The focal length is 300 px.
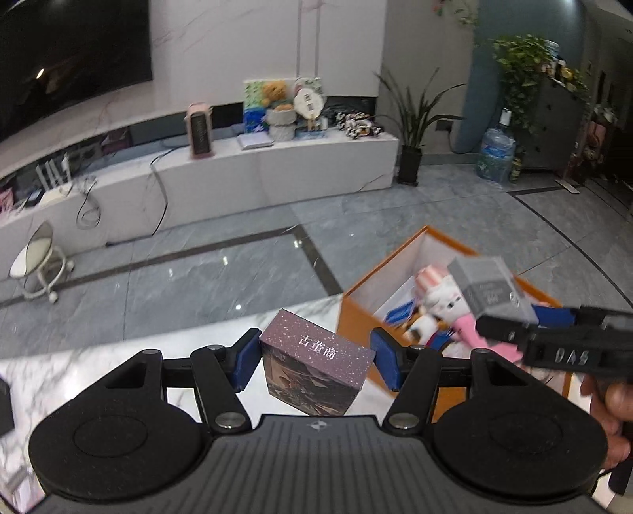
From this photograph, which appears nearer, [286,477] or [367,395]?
[286,477]

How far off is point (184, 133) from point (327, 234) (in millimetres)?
933

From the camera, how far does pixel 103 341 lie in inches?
31.83

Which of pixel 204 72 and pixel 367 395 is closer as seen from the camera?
pixel 367 395

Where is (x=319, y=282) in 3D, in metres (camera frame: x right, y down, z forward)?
(0.000, 0.061, 1.076)

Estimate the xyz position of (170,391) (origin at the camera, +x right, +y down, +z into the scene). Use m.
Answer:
(-0.200, 0.170, 0.337)

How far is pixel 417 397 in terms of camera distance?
0.231 feet

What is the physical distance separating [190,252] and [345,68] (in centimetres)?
124.4

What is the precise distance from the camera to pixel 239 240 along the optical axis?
123.7 cm

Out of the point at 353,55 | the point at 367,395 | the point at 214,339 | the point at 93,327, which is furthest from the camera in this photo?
the point at 353,55

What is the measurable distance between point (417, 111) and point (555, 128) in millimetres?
1576

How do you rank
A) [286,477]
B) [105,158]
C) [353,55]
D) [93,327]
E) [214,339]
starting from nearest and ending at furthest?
1. [286,477]
2. [214,339]
3. [93,327]
4. [105,158]
5. [353,55]

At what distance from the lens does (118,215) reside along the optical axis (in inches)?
44.36

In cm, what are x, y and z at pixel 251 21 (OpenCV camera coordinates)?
(-32.0, -115.3, 101.3)

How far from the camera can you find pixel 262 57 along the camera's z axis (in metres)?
1.167

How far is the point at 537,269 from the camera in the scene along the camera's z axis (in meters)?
1.183

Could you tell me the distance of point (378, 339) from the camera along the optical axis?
0.445ft

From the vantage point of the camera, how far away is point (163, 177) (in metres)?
1.126

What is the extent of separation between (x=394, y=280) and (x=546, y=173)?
10.468 ft

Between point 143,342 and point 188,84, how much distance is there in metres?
1.274

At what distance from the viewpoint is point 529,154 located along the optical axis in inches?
74.65

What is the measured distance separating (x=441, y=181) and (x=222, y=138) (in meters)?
1.395
